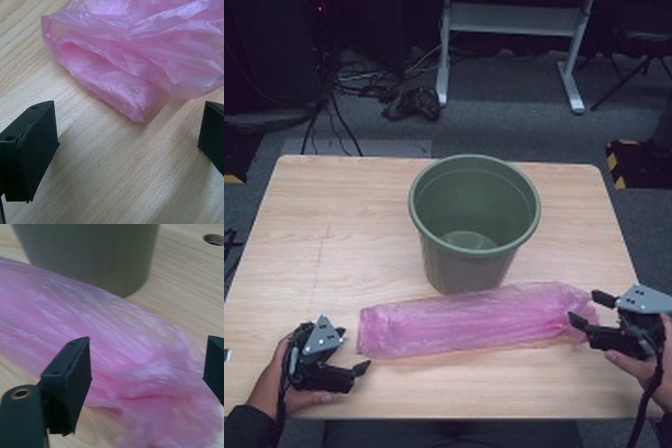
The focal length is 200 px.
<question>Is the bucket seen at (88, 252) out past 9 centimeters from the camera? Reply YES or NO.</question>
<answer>YES.</answer>
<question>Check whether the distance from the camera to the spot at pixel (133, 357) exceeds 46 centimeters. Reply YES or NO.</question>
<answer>NO.</answer>
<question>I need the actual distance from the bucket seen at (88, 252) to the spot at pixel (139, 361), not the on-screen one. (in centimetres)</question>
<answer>12.6 centimeters.</answer>
